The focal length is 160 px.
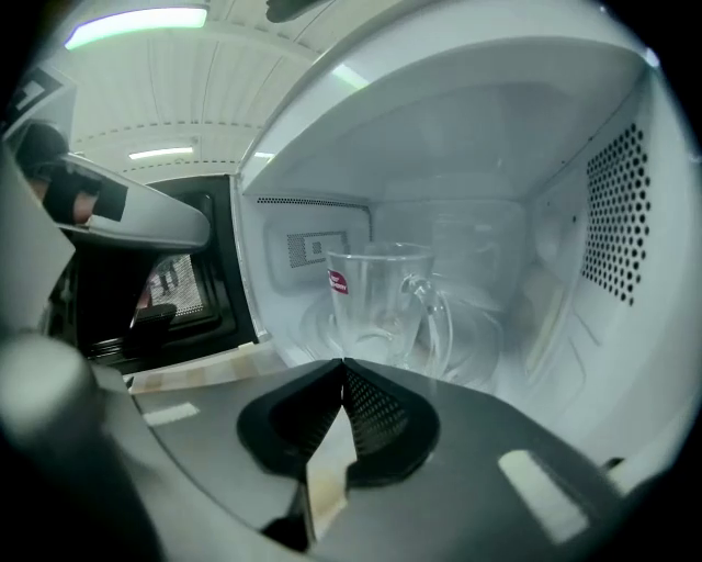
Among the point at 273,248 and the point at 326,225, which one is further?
the point at 326,225

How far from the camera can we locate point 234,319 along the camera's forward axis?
0.197m

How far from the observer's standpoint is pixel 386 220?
32.8 centimetres

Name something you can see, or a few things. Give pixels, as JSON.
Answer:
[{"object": "pale stone counter", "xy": [187, 369]}, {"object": "clear glass cup", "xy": [378, 303]}]

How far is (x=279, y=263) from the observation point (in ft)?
0.774

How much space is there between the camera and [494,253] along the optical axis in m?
0.212

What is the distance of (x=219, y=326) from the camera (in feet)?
0.614

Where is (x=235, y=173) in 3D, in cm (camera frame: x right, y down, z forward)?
(-13.8, -12.5, 15.7)

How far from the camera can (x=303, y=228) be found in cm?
26.0

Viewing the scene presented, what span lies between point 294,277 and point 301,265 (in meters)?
0.024

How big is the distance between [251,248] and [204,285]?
0.264 ft

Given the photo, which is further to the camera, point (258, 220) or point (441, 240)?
point (441, 240)

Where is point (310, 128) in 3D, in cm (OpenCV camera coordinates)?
(-1.9, -7.2, 6.3)

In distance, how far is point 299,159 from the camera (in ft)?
0.317

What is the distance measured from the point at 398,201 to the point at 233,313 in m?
0.330

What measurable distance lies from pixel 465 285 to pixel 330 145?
0.291m

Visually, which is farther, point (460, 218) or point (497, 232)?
point (460, 218)

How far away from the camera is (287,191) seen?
0.632 feet
